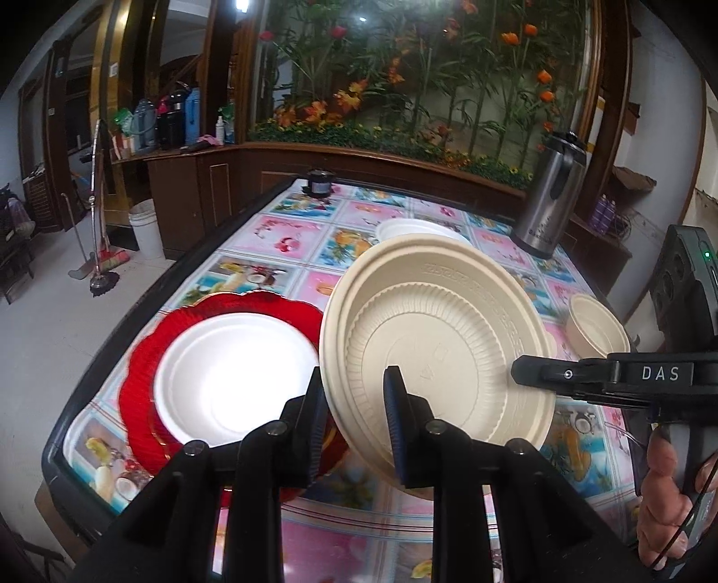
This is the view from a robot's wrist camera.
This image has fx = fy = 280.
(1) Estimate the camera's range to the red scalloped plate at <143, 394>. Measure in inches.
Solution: Estimated at 6.4 inches.
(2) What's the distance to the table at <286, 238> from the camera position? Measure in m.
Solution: Depth: 0.441 meters.
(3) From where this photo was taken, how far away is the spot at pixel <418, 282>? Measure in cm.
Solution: Around 17.0 centimeters.
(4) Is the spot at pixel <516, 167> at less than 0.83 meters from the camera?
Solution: No
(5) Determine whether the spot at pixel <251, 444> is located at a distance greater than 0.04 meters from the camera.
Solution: Yes
